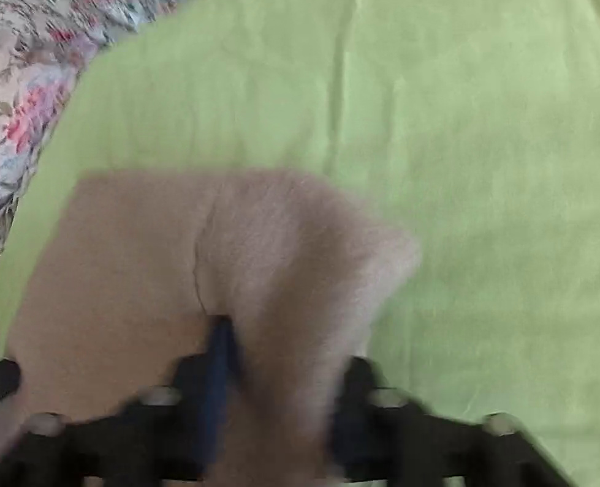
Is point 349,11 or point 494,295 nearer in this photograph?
point 494,295

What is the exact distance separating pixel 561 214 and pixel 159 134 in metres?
0.258

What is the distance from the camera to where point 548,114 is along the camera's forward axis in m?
0.133

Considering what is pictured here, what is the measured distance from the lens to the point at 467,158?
14.6 cm

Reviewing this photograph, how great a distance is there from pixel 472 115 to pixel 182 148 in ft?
0.589

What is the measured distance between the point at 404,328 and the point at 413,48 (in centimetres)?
13.9

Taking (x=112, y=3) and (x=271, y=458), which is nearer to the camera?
(x=271, y=458)

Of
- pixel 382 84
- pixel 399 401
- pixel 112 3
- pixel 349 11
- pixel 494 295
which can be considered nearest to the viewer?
pixel 399 401

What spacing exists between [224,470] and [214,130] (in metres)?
0.193

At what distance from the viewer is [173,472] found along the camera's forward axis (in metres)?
0.068

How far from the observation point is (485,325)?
0.400 ft

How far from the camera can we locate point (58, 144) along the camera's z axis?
36.8 cm

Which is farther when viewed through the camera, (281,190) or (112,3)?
(112,3)

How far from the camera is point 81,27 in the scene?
38.1cm

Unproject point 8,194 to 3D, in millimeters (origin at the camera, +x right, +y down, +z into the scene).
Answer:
(-393, -63, 394)

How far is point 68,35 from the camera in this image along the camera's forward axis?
15.53 inches

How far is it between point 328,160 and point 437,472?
14.2cm

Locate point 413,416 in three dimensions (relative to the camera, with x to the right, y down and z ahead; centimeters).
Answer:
(2.7, 4.1, 8.0)

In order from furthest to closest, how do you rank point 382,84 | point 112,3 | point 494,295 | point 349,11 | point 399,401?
point 112,3 > point 349,11 > point 382,84 > point 494,295 > point 399,401

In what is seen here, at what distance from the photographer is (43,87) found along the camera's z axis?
0.397 m

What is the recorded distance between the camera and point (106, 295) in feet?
0.526

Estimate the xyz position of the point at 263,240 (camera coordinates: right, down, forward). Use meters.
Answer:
(-0.012, -0.001, 0.127)

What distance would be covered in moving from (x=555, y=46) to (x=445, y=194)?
10.2cm
